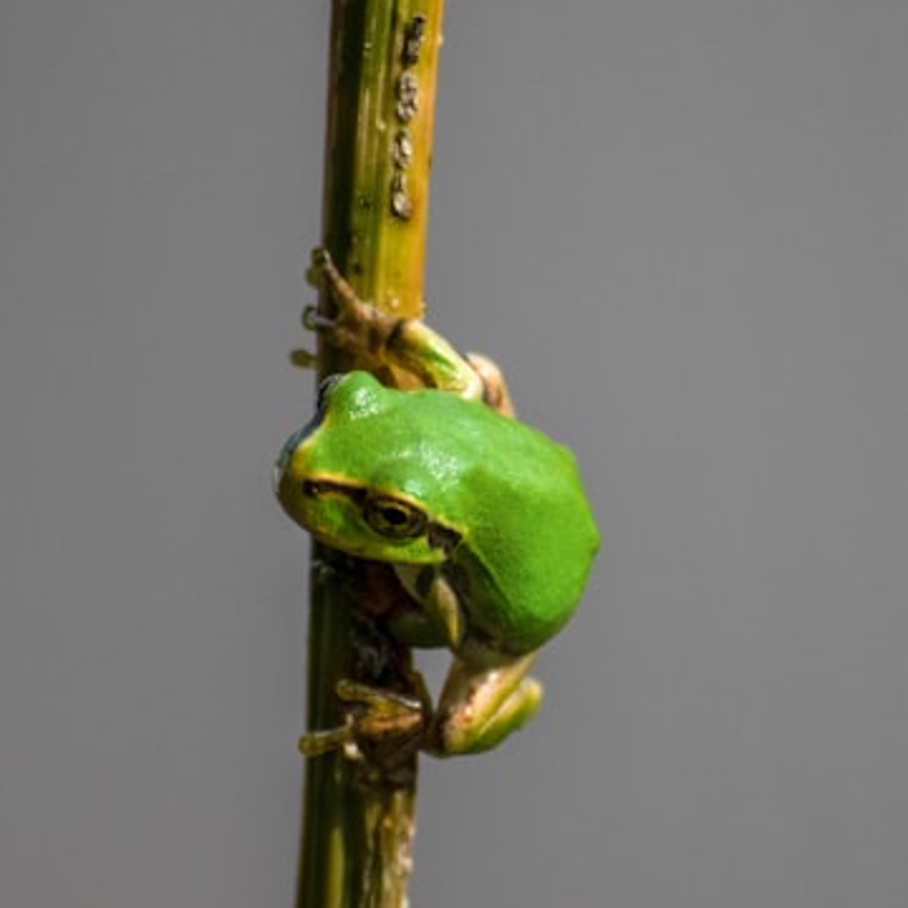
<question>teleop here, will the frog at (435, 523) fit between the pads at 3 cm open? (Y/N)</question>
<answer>Y</answer>
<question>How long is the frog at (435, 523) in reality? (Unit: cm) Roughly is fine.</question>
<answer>I'd put the frog at (435, 523) at 3 cm.</answer>
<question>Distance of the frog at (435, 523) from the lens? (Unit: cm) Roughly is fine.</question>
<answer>The frog at (435, 523) sits about 20 cm away.</answer>
